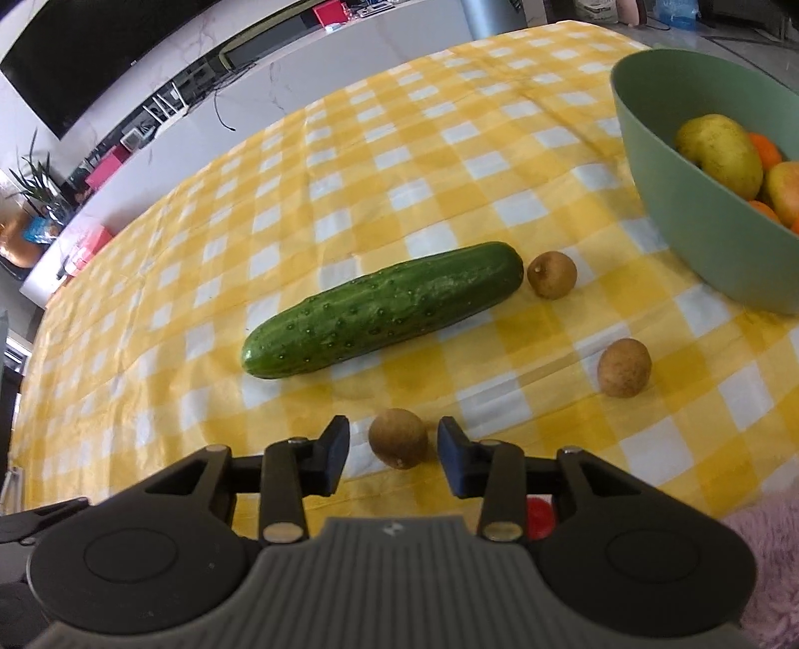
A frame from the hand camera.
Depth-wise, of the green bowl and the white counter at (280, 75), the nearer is the green bowl.
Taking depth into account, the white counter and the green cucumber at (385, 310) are 156 cm apart.
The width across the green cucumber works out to 4 cm.
